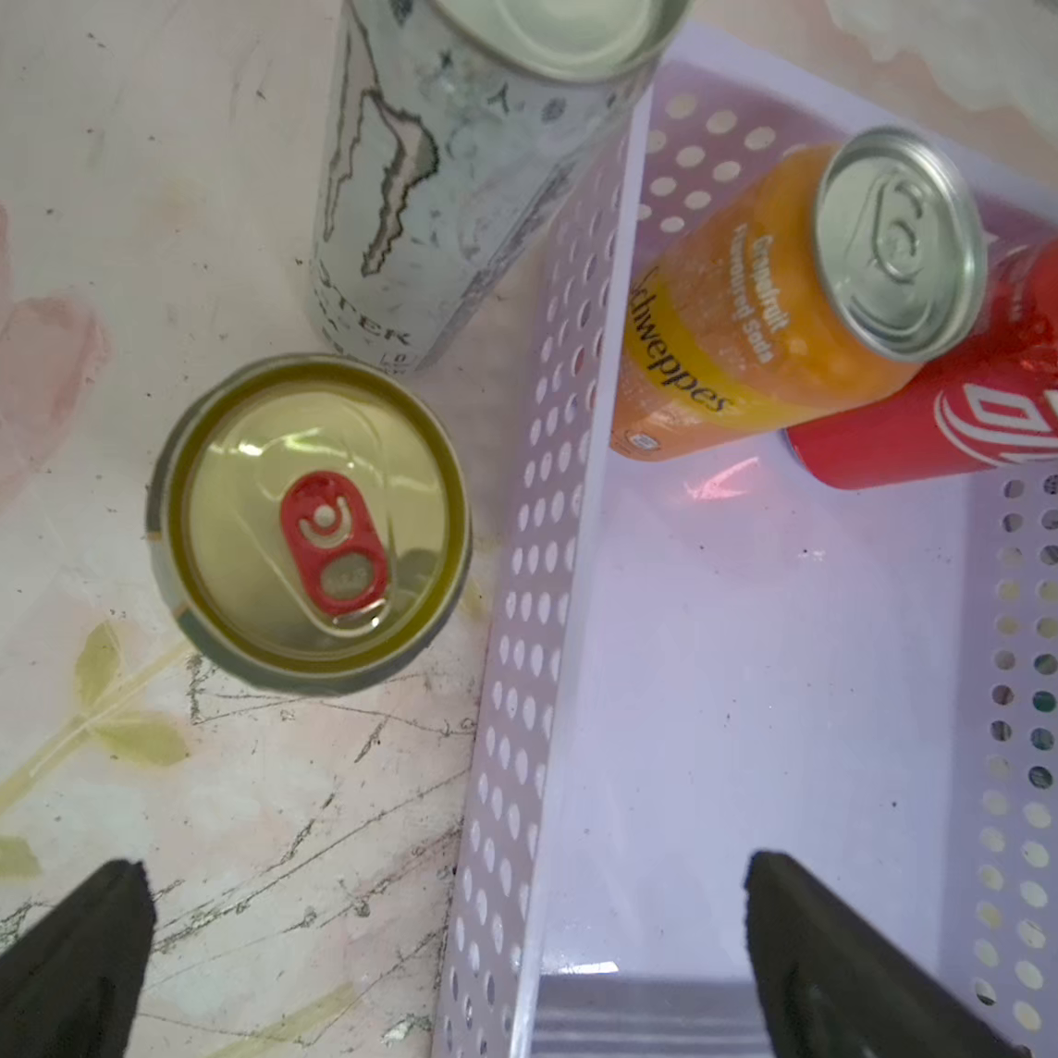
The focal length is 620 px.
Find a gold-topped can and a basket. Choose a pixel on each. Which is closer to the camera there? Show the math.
Gold-topped can: pixel (306, 514), depth ≈ 11.2 cm
Basket: pixel (898, 683), depth ≈ 28.8 cm
Compare the depths: 11.2 < 28.8
Closer: gold-topped can
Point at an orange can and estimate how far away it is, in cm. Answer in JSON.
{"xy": [793, 310], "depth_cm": 15.1}
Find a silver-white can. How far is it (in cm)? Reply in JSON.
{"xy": [479, 90], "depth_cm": 9.9}
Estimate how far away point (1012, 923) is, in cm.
26.1
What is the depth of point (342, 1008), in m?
0.22
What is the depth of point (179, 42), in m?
0.22
